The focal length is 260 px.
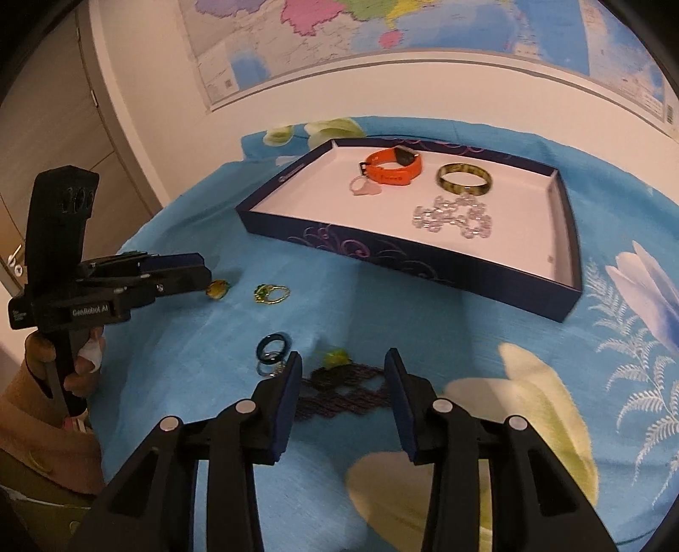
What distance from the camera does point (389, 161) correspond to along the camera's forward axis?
29.0cm

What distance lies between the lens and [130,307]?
0.119 meters

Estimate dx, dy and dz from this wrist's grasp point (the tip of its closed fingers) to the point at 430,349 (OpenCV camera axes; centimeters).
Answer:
(4.9, -0.6, 0.8)

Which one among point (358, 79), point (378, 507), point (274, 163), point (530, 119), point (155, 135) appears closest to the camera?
point (378, 507)

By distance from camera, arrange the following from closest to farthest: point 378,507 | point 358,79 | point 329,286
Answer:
point 378,507 < point 329,286 < point 358,79

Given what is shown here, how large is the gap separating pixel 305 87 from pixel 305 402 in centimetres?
48.1

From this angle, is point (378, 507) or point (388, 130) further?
point (388, 130)

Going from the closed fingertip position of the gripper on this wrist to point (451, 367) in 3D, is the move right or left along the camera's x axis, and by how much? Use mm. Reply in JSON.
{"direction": "right", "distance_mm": 58}

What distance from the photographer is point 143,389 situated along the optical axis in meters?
0.155

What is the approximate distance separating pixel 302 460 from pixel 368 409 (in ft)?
0.143

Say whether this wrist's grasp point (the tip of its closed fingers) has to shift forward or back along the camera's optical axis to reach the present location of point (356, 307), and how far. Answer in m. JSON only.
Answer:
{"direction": "forward", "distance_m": 0.038}

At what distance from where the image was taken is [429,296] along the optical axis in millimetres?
160

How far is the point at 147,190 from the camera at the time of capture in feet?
3.138

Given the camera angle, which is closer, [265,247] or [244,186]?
[265,247]

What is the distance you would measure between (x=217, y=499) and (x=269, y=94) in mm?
581

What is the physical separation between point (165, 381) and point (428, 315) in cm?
19.4

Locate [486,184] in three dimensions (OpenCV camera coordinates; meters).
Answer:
(0.144, -0.108, 0.213)

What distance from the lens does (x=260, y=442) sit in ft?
0.214

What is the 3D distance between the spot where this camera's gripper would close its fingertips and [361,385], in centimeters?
1.6

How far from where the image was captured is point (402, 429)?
82 millimetres

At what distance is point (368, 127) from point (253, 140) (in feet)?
0.953

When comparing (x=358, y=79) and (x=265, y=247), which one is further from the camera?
(x=358, y=79)

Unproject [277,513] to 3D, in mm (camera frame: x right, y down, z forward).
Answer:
(-32, 110, 93)

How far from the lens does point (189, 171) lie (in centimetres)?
77.5

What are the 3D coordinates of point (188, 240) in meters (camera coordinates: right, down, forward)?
(-0.196, -0.067, 0.288)

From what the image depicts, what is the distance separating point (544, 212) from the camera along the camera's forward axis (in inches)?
7.32

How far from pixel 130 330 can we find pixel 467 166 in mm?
405
